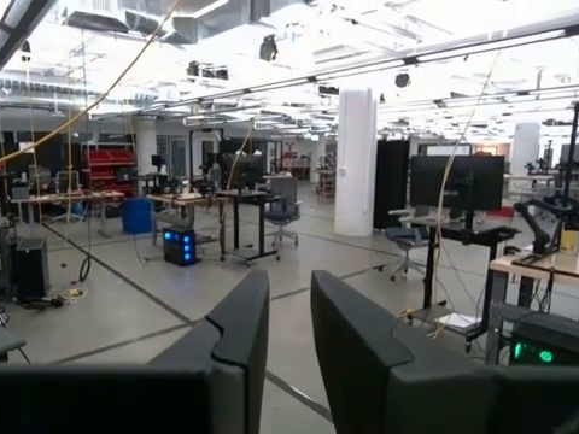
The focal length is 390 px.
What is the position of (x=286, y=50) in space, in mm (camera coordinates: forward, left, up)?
(5337, 50, 2264)

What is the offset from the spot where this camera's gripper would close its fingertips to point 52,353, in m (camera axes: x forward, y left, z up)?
(2.761, 1.845, -1.049)

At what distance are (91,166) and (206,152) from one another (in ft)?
6.00

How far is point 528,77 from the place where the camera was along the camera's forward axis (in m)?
5.24

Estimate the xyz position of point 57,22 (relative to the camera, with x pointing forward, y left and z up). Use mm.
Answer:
(3304, 2070, 1742)

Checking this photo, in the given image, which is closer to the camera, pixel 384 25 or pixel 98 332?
pixel 98 332

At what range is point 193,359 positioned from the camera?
0.06 metres

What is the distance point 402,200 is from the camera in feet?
21.27

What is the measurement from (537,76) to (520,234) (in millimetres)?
2853

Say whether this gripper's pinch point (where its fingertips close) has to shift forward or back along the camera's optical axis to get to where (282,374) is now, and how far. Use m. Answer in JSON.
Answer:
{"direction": "forward", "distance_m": 2.738}

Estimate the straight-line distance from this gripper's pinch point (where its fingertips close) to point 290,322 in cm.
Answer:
373.7

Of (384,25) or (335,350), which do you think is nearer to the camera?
(335,350)

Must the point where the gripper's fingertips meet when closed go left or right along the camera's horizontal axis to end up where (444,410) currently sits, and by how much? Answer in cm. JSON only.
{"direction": "right", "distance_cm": 1.8}

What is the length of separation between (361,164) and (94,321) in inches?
169.17

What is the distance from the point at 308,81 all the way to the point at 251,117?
46.05 inches

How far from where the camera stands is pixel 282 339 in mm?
3391

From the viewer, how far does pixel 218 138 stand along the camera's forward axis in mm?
5765

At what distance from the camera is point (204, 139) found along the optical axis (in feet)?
19.74

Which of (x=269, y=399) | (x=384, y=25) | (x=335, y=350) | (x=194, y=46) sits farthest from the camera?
(x=194, y=46)

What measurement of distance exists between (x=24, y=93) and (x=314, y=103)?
4.18 meters

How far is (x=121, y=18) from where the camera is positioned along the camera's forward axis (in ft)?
11.47

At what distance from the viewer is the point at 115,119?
580.7 centimetres

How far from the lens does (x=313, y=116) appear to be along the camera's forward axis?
249.92 inches

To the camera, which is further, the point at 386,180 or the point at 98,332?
the point at 386,180

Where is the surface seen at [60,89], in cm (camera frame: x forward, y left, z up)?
(520.9, 320.7, 179.0)

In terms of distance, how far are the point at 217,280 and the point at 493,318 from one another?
9.578 ft

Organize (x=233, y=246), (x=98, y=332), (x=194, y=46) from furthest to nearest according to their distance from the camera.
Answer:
(x=233, y=246), (x=194, y=46), (x=98, y=332)
